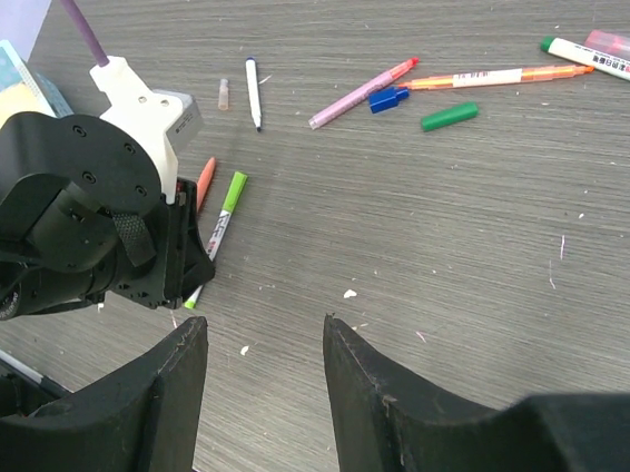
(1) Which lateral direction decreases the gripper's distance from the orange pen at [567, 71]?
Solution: right
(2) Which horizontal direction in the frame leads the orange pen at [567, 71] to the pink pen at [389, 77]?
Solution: left
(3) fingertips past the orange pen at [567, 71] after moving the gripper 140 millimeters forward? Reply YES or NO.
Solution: NO
